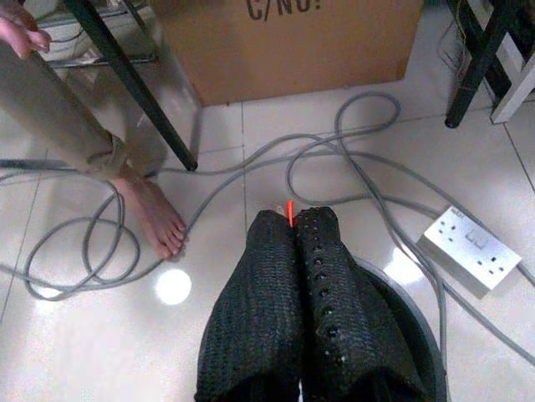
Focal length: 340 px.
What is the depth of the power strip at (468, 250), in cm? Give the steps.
Physical size: about 9.3 cm
Edge pixels: (450, 272), (486, 230)
Apparent size = sqrt((486 - 450)^2 + (272 - 230)^2) = 55 px
Depth = focal length * physical size / apparent size = 340 * 9.3 / 55 = 57.5 cm
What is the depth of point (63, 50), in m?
1.099
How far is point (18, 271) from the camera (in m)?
0.759
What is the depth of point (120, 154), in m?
0.623
